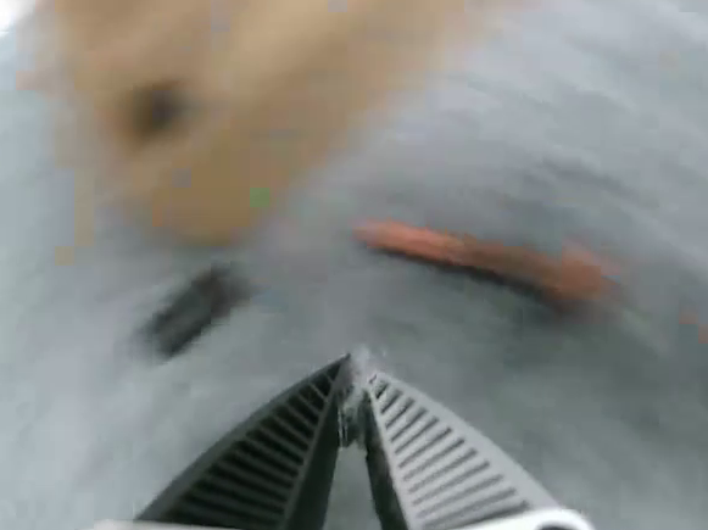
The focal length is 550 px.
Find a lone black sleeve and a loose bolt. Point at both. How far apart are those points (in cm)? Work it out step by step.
Lone black sleeve: at (191, 312), depth: about 20.8 cm
Loose bolt: at (483, 255), depth: about 16.6 cm
Difference across the image: about 10.4 cm
Depth difference = 20.8 - 16.6 = 4.2 cm
Total distance = sqrt(difference across the image^2 + depth difference^2) = sqrt(10.4^2 + 4.2^2) = 11.2 cm
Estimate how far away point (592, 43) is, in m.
0.180
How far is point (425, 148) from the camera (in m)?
0.192
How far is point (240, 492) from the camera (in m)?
0.087
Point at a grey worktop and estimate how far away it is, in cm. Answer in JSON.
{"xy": [680, 394], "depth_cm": 14.0}
